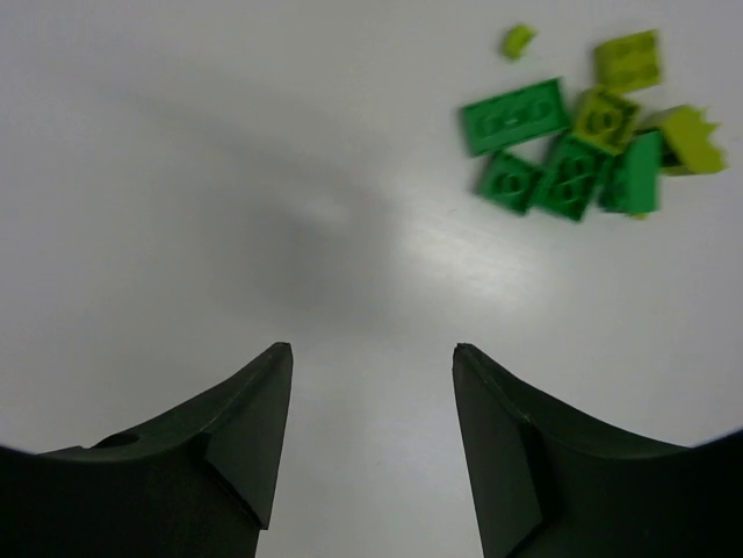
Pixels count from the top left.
Question: To keep the dark green lego at <578, 165> in view, which half of the photo should you cover, the left or right?
Answer: left

Question: Trimming one side off the image so that the small green plastic brick at <523, 115> is cut out, which side goes, the left or right?
Answer: right

Question: From the camera's view, which side of the gripper is the small green plastic brick at <523, 115> not on, right or left?
Answer: left

Question: If the dark green lego at <578, 165> were shoved to the left across the picture, would it head toward the middle or the edge?
Answer: the middle

